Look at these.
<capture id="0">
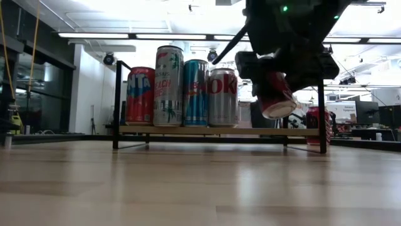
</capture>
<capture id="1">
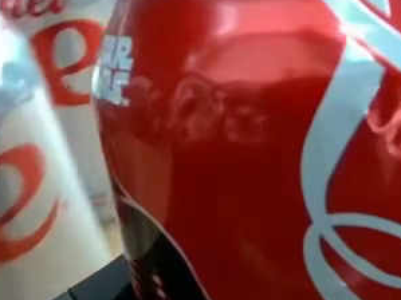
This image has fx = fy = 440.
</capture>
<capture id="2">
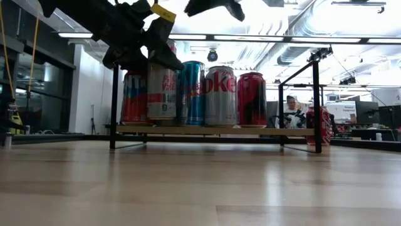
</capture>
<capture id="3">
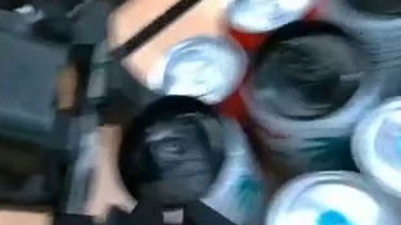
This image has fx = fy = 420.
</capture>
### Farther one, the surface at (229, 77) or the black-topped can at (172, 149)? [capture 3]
surface at (229, 77)

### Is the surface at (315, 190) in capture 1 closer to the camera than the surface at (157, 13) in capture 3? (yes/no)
Yes.

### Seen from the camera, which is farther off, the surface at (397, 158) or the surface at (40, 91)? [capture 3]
surface at (397, 158)

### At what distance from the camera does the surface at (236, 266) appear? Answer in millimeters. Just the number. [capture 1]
60

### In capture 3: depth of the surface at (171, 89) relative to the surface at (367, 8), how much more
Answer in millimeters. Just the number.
39

